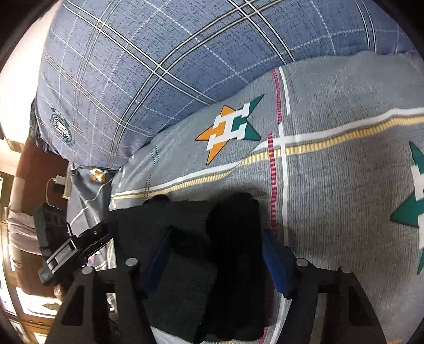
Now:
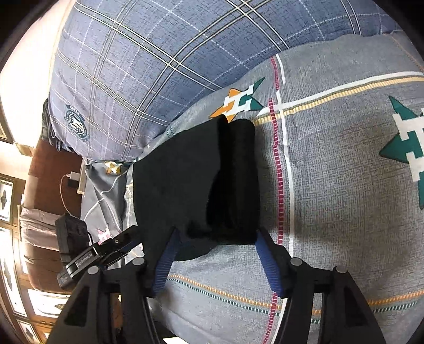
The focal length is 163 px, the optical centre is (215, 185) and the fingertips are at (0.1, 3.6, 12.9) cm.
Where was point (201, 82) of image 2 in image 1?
[189, 93]
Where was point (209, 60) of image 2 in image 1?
[199, 69]
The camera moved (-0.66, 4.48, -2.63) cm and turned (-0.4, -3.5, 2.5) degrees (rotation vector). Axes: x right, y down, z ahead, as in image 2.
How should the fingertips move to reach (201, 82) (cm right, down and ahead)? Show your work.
In image 1: (189, 93)
Lens distortion: too large to triangulate
Estimated depth ~ 25.6 cm
Right of the camera ~ -2.6 cm
Down from the camera ~ -19.2 cm
From the fingertips = (right, down, depth) - fingertips = (-2.6, -19.2, 25.6) - (0.1, 3.6, 12.9) = (-2.7, -22.8, 12.7) cm
Would the fingertips close on that exact spot? no
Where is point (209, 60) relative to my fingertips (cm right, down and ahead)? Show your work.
In image 1: (199, 69)
Lens distortion: too large to triangulate
Estimated depth ~ 21.3 cm
Right of the camera ~ -1.0 cm
Down from the camera ~ -20.9 cm
From the fingertips = (right, down, depth) - fingertips = (-1.0, -20.9, 21.3) - (0.1, 3.6, 12.9) = (-1.1, -24.5, 8.4) cm
Would the fingertips close on that exact spot? no
